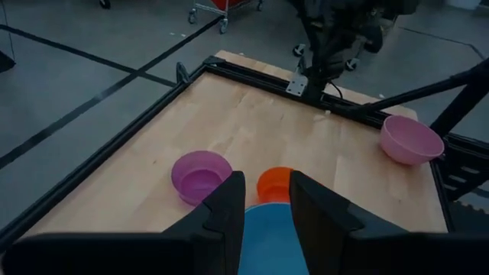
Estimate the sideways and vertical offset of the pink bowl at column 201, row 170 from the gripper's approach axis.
left by 10.7 cm; down by 18.6 cm

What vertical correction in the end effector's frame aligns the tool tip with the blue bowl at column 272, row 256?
down by 25.3 cm

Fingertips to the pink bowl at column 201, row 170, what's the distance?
43.3 cm

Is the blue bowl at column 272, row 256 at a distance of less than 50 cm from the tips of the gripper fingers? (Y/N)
Y

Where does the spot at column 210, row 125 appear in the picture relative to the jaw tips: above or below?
above

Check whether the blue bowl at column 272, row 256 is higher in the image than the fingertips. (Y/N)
N

